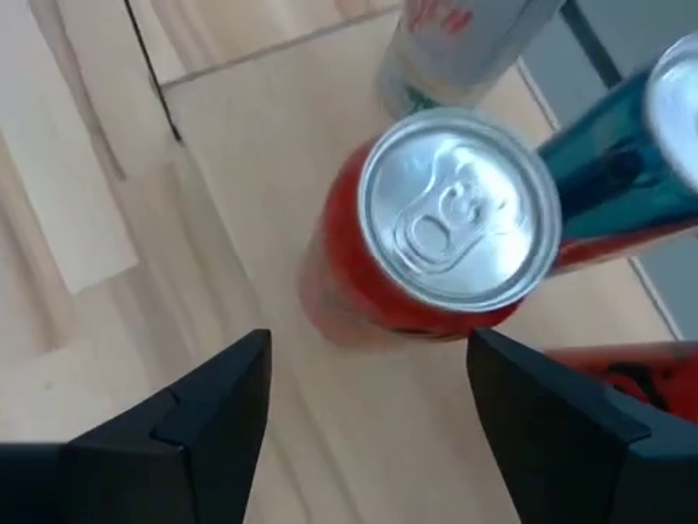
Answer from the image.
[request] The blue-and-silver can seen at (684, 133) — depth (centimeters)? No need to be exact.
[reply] Maybe 13 cm.
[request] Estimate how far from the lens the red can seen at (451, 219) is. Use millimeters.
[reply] 121 mm from the camera.
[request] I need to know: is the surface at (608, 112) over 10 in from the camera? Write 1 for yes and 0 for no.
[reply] 0
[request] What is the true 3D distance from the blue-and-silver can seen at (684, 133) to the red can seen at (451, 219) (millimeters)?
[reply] Straight line: 68 mm.
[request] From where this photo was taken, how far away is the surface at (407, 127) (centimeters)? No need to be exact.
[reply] 12 cm, roughly.
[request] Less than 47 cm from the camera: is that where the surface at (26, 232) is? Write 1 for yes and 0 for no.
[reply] 1
